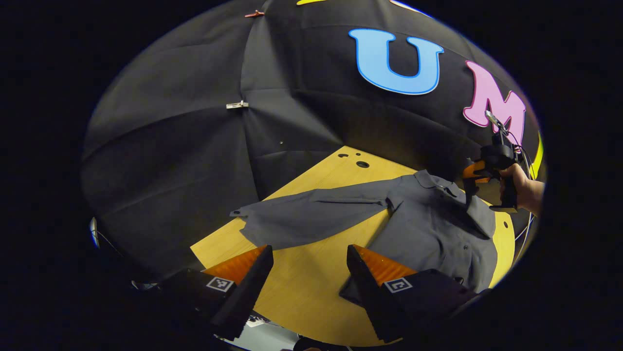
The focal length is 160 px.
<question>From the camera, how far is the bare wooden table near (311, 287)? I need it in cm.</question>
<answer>19.9</answer>
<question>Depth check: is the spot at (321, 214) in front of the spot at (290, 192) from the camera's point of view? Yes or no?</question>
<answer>Yes</answer>
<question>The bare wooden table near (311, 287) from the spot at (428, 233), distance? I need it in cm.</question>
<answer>29.7</answer>
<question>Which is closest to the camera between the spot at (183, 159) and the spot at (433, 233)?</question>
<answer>spot at (433, 233)</answer>
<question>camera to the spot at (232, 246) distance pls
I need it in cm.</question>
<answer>25.4</answer>
